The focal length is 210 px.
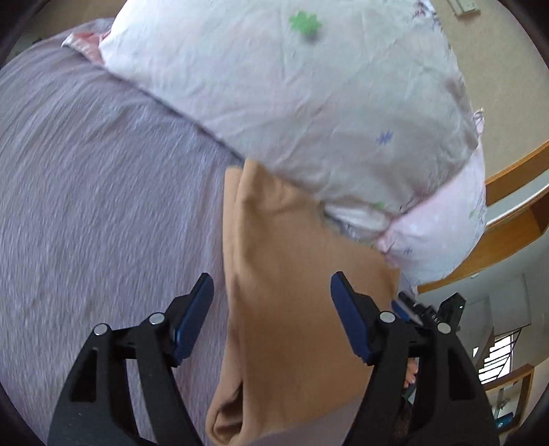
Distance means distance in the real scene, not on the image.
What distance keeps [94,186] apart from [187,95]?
0.401 ft

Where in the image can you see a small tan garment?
(288,292)

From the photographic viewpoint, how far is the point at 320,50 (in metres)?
0.138

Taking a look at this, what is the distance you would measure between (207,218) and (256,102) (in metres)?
0.116

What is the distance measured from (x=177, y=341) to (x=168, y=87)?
216mm

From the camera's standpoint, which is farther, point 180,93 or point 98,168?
point 180,93

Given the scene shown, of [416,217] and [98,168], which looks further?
[416,217]

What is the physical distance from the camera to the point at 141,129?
0.158 m

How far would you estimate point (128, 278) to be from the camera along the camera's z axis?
0.117 m

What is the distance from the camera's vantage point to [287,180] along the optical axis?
0.820ft

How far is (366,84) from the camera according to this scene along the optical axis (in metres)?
0.163

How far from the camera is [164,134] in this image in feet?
0.574

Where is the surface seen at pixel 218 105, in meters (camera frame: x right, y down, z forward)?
(-0.054, -0.116, 0.176)

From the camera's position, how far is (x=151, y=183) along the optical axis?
0.498 feet

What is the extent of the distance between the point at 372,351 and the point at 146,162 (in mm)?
199

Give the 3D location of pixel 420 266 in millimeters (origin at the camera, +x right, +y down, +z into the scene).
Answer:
(439, 122, 513)

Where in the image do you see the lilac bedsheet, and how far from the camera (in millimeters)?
(103,206), 117 millimeters

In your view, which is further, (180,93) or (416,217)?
(416,217)

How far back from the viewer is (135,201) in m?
0.138
